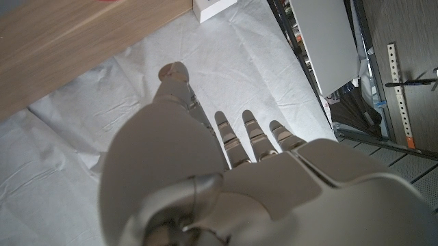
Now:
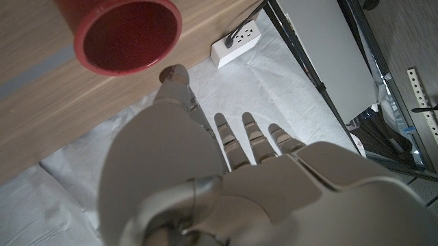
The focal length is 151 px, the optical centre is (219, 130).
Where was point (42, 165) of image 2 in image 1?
[31, 110]
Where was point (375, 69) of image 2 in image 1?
[360, 43]
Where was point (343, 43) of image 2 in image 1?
[334, 13]
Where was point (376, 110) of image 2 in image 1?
[356, 85]
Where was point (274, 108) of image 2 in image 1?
[252, 67]
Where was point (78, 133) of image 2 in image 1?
[64, 79]
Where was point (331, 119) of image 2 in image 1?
[303, 80]
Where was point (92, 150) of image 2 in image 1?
[80, 98]
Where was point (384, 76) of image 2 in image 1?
[367, 50]
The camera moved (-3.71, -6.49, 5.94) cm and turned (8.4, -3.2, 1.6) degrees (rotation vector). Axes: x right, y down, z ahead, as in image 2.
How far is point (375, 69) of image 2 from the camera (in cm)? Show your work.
Match in image 1: (360, 43)
Lens distortion: small, but non-square pixels can throw off triangulation
Depth ~ 134.4 cm
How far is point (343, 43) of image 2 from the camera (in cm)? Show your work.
Match in image 1: (334, 13)
Lens distortion: small, but non-square pixels can throw off triangulation
Depth ~ 132.1 cm
